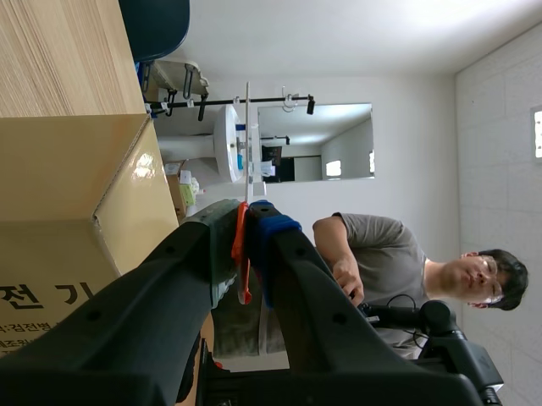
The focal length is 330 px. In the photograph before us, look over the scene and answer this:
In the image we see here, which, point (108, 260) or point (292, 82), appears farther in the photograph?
point (292, 82)

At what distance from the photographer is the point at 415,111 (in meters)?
2.61

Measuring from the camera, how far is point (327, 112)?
8.877 feet

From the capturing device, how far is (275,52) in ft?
7.00

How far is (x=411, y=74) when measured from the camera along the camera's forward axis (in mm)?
2575

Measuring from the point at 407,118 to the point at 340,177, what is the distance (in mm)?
772

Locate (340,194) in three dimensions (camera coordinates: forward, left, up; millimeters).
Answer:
(2674, -522, 50)

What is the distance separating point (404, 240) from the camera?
40.68 inches

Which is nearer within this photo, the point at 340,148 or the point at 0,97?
the point at 0,97

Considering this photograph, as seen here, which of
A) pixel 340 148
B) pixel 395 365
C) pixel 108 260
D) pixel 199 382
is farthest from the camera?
pixel 340 148

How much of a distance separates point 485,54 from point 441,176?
2.980 ft

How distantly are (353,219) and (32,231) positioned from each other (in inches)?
37.13

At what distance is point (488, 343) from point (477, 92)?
6.104ft

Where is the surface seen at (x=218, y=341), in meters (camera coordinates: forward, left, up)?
(1.056, 0.183, -0.450)

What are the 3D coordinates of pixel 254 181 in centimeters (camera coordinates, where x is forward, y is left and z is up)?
(251.3, 16.3, 15.0)

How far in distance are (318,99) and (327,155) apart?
612 mm

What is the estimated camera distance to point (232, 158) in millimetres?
2342

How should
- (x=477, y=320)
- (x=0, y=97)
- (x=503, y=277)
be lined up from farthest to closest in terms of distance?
(x=477, y=320) → (x=503, y=277) → (x=0, y=97)

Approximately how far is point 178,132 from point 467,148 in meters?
2.17

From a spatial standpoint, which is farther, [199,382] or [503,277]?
[503,277]

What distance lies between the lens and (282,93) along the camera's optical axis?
2.60 meters

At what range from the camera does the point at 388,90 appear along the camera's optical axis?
2.60m

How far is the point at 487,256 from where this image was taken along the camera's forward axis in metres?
0.99
